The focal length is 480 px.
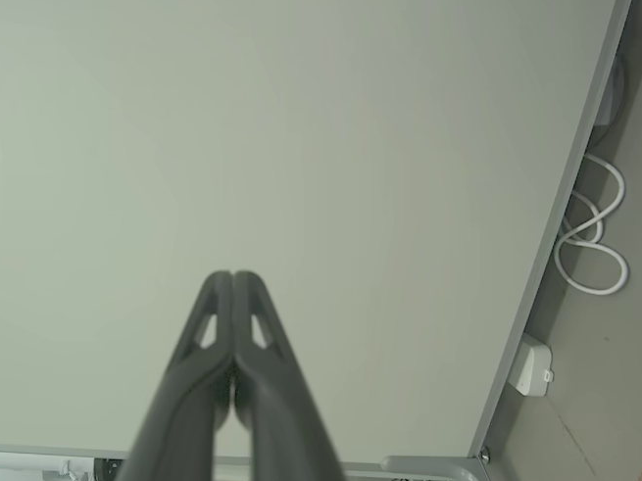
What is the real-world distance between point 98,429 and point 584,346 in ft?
2.846

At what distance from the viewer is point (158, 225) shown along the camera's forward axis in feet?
2.296

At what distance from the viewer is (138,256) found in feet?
2.356

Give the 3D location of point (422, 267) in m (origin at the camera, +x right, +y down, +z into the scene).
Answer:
(0.155, 0.043, 0.787)

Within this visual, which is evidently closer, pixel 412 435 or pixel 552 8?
pixel 552 8

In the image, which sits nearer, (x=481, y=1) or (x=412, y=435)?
(x=481, y=1)

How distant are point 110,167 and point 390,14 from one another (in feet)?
1.381

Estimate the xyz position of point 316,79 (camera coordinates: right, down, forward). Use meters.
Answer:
(-0.009, -0.210, 0.640)

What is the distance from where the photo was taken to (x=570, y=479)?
0.822m

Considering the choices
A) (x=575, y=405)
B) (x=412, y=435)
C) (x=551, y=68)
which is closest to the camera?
(x=551, y=68)

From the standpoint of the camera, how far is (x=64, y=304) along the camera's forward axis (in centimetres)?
73.8

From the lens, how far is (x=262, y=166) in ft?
2.230

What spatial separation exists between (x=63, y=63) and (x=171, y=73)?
0.141m

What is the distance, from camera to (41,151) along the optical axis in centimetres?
62.6

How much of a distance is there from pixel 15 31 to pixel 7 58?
36 mm

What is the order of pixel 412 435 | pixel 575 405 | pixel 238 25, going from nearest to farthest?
1. pixel 238 25
2. pixel 575 405
3. pixel 412 435

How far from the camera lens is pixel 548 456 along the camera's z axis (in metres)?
0.881

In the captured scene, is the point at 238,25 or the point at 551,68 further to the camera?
the point at 551,68

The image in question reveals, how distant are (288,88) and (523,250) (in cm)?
44.1

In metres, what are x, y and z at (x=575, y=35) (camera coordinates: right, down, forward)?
(0.316, -0.257, 0.662)

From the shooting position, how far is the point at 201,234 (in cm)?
71.5

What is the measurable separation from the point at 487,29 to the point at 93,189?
22.34 inches

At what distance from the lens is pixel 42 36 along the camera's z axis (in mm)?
565
